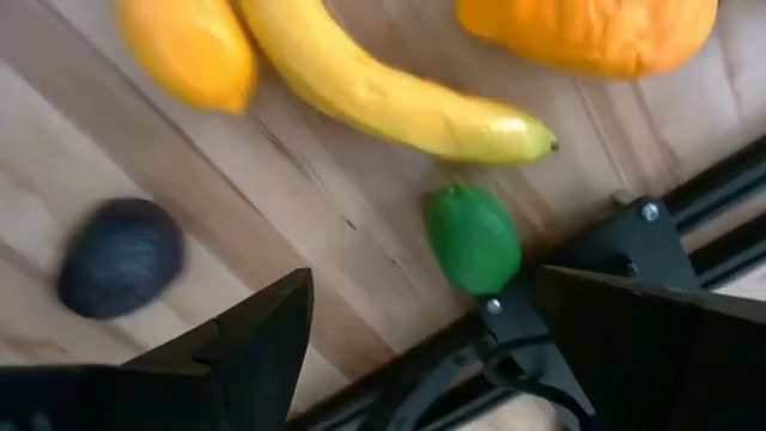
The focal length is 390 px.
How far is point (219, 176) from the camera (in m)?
0.22
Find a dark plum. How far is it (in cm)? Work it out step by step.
Pixel: (120, 259)
Endpoints: (70, 310), (167, 213)
Size in pixels = sqrt((167 - 70)^2 + (310 - 213)^2) = 137 px
Actual size ≈ 7.3 cm
Depth = focal length * actual size / size in pixels = 390 * 7.3 / 137 = 20.8 cm
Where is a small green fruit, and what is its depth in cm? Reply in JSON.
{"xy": [472, 237], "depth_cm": 20.2}
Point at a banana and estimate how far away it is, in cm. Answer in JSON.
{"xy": [383, 89], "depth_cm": 17.4}
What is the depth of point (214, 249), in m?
0.24
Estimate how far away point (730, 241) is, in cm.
24.8
